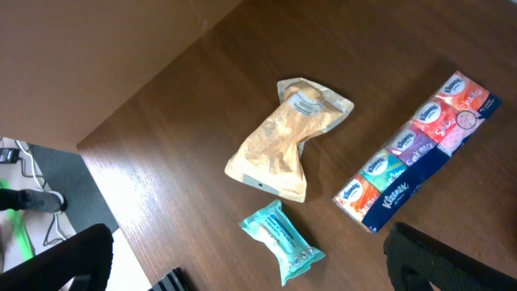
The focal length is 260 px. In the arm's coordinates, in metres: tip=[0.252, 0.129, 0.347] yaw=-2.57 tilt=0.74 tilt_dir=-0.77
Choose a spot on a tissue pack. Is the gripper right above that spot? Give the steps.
Tissue pack: at (428, 140)
Going straight down, the gripper lands at: (301, 221)
Offset right in the picture ≈ 0.188 m
Offset up in the picture ≈ 0.116 m
Picture right, in the arm's axes = (cos(yaw), sin(yaw)) = (cos(-2.57), sin(-2.57)) = (-0.841, -0.541)
Picture up, in the arm's axes = (-sin(yaw), cos(yaw)) = (0.541, -0.841)
Move = offset right * picture right + offset up * picture up = 0.188 * (-0.841, -0.541) + 0.116 * (0.541, -0.841) = (-0.095, -0.199) m
Goal = tip + move = (0.252, 0.129) + (-0.095, -0.199) = (0.157, -0.070) m
Distance to move = sqrt((-0.095)^2 + (-0.199)^2) = 0.221 m
Lined up (within 0.02 m)? 0.221 >= 0.02, so no
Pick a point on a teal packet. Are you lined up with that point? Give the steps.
Teal packet: at (266, 225)
Going straight down, the gripper lands at: (301, 221)
Offset right in the picture ≈ -0.051 m
Offset up in the picture ≈ -0.006 m
Picture right, in the arm's axes = (cos(yaw), sin(yaw)) = (cos(-2.57), sin(-2.57)) = (-0.841, -0.541)
Picture up, in the arm's axes = (-sin(yaw), cos(yaw)) = (0.541, -0.841)
Move = offset right * picture right + offset up * picture up = -0.051 * (-0.841, -0.541) + (-0.006) * (0.541, -0.841) = (0.040, 0.033) m
Goal = tip + move = (0.252, 0.129) + (0.040, 0.033) = (0.292, 0.162) m
Distance to move = sqrt(0.040^2 + 0.033^2) = 0.052 m
Lined up (within 0.02 m)? 0.052 >= 0.02, so no
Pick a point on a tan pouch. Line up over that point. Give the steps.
Tan pouch: at (262, 166)
Going straight down, the gripper lands at: (301, 221)
Offset right in the picture ≈ -0.061 m
Offset up in the picture ≈ 0.092 m
Picture right, in the arm's axes = (cos(yaw), sin(yaw)) = (cos(-2.57), sin(-2.57)) = (-0.841, -0.541)
Picture up, in the arm's axes = (-sin(yaw), cos(yaw)) = (0.541, -0.841)
Move = offset right * picture right + offset up * picture up = -0.061 * (-0.841, -0.541) + 0.092 * (0.541, -0.841) = (0.101, -0.044) m
Goal = tip + move = (0.252, 0.129) + (0.101, -0.044) = (0.353, 0.085) m
Distance to move = sqrt(0.101^2 + (-0.044)^2) = 0.110 m
Lined up already (within 0.02 m)? 0.110 >= 0.02, so no
